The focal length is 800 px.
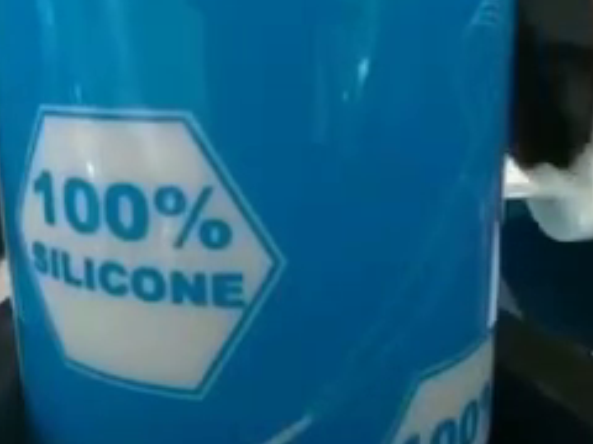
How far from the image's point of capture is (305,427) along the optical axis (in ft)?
0.213

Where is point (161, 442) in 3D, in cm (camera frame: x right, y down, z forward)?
(-1.1, 1.8, 6.5)

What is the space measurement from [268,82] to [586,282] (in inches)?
10.77

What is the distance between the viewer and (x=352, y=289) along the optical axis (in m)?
0.063

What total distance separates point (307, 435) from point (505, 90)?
32mm

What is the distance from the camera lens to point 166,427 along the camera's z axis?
0.212 feet

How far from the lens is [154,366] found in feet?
0.207

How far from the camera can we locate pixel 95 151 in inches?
2.30

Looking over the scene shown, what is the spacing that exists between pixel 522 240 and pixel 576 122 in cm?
22.5

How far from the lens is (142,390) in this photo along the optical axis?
64 mm

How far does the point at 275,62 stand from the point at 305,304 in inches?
0.73

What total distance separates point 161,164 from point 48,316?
1.9cm

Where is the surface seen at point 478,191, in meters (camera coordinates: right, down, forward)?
(0.014, -0.003, 0.067)

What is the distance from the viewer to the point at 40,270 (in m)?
0.065

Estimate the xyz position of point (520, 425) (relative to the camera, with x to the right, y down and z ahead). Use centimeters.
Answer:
(2.0, 1.8, 7.9)

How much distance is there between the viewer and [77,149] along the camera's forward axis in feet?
0.194

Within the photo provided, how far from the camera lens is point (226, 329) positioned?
62mm
